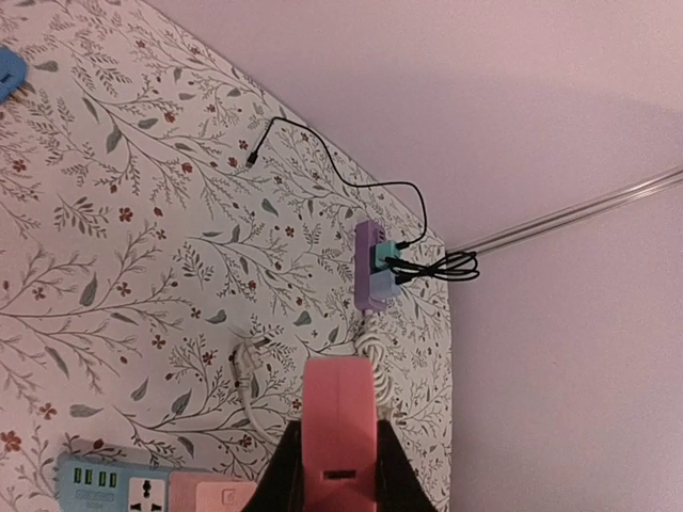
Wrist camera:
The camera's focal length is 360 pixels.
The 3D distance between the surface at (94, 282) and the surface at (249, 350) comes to 0.186 m.
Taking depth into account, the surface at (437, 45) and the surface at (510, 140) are 0.247 m apart.
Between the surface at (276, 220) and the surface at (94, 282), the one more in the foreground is the surface at (94, 282).
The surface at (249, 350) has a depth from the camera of 0.397 m.
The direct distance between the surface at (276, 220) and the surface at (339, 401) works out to 0.439 m.
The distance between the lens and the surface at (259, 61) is 0.517 m.
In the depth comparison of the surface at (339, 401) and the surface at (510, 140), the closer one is the surface at (339, 401).
